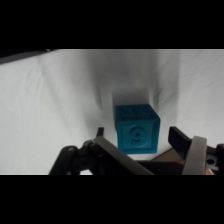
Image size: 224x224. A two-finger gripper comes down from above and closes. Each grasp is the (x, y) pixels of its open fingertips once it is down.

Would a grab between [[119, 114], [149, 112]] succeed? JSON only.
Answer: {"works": false, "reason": "too_narrow"}

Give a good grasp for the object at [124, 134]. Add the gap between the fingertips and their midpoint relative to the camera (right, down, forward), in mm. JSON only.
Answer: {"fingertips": [[109, 129], [161, 122]], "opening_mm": 81, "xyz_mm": [36, 20, 190]}

